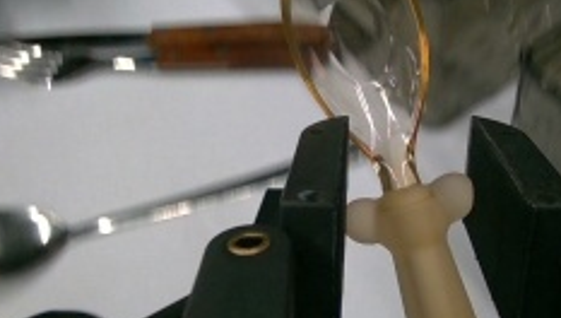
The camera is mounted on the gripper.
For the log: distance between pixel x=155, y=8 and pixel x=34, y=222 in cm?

14.7

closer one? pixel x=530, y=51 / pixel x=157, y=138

pixel x=530, y=51

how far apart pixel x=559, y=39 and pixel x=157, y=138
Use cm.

18.7

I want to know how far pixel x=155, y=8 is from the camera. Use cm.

32.7

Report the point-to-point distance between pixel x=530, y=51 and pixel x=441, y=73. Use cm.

5.7

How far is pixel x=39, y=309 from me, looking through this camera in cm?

22.8

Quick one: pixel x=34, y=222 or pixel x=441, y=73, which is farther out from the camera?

pixel x=34, y=222

